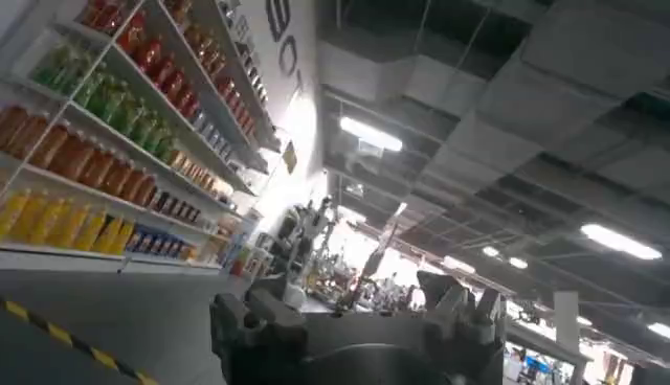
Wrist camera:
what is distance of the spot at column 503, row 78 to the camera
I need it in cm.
379.5 cm, roughly.
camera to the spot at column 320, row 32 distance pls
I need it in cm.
Approximately 536.8 cm.
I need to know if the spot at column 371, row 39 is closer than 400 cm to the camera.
no
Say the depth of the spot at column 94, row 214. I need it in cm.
Maybe 187.8 cm.
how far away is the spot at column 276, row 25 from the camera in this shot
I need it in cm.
Roughly 377.6 cm from the viewpoint.
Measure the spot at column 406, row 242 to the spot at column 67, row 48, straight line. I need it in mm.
Estimated: 9165 mm.
